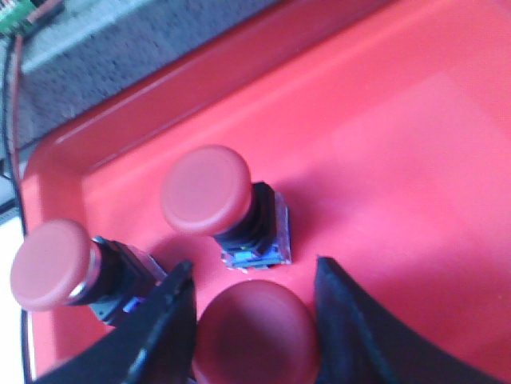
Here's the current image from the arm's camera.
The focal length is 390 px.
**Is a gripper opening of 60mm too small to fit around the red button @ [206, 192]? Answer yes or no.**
No.

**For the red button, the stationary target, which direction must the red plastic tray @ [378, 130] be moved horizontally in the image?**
Left.

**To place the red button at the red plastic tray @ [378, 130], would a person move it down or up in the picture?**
Up.

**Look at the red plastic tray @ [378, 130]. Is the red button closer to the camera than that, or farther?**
Closer.

